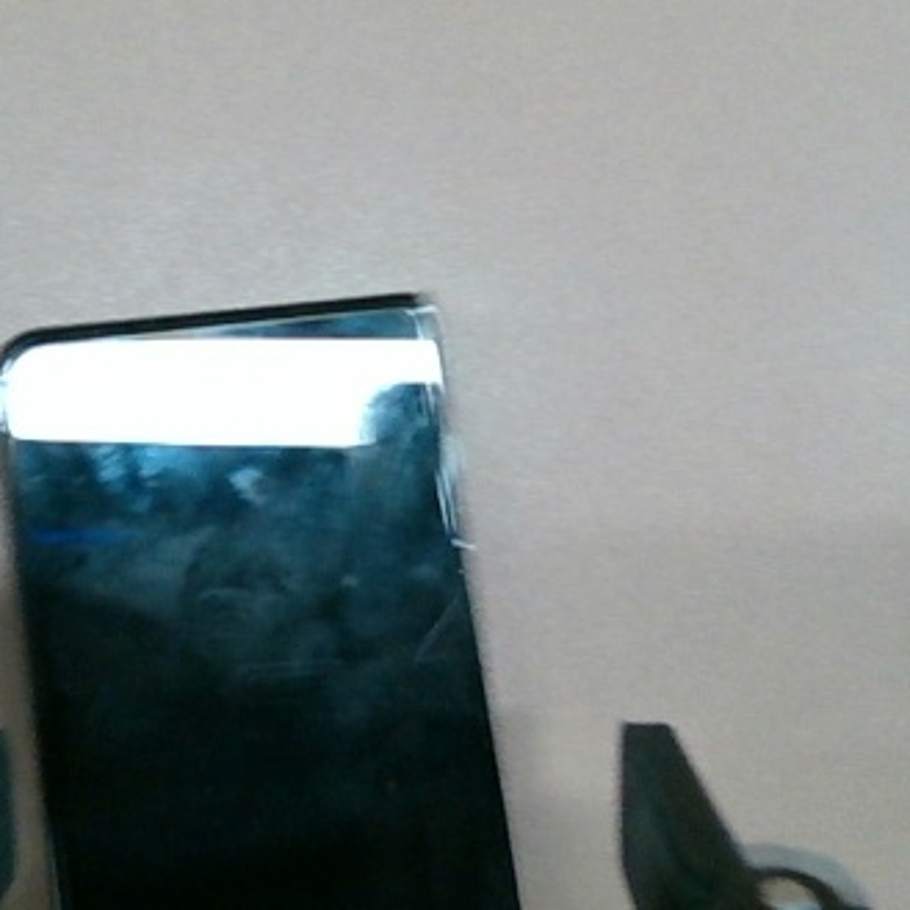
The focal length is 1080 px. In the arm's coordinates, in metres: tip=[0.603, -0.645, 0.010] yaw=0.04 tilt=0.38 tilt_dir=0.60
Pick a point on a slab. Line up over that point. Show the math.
Slab: pixel (316, 775)
Where the gripper would land: (306, 738)
Gap right in the image ≈ 0.002 m
Gap up in the image ≈ -0.006 m
Image right, in the arm's axes = (cos(yaw), sin(yaw)) = (cos(0.04), sin(0.04)) = (0.999, 0.040)
Image up, in the arm's axes = (-sin(yaw), cos(yaw)) = (-0.040, 0.999)
Move = gap right × image right + gap up × image up = 0.002 × (0.999, 0.040) + (-0.006) × (-0.040, 0.999) = (0.002, -0.006) m
Goal = tip + move = (0.603, -0.645) + (0.002, -0.006) = (0.605, -0.651) m
Length of the move = √(0.002² + (-0.006)²) = 0.006 m
Already lined up (within 0.02 m)? 0.006 < 0.02, so yes
